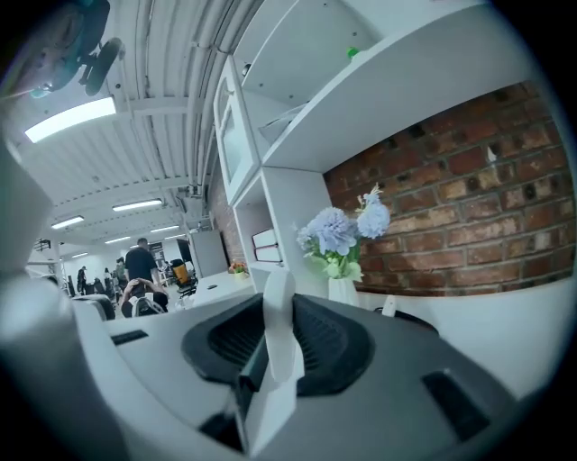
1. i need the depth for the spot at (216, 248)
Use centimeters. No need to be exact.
231
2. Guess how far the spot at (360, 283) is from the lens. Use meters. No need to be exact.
0.46
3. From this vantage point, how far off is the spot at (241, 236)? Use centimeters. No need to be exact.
52
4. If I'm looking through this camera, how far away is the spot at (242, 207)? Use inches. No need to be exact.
21
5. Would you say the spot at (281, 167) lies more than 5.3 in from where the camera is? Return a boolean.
true
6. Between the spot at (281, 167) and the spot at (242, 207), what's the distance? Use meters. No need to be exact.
0.27
